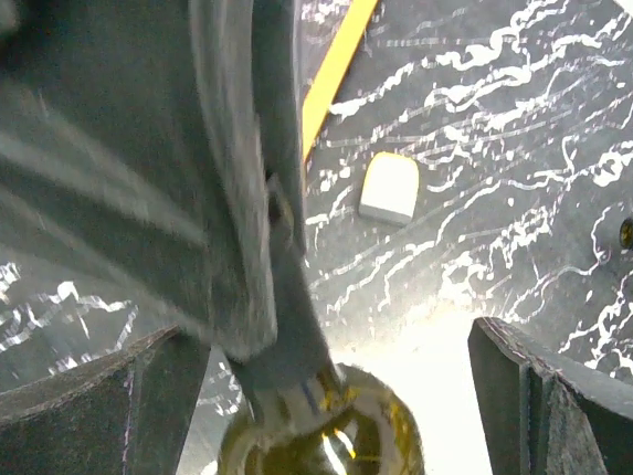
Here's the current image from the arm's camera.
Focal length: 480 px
Decreasing the gripper's distance from the small pale block seen at x=392, y=177 requires a lateral move to the right.
Vertical direction in the photo, the small pale block seen at x=392, y=177 to the wine bottle seen at x=320, y=457: down.
the small pale block seen at x=392, y=177 is the destination; in depth from the camera, the wine bottle seen at x=320, y=457 goes farther
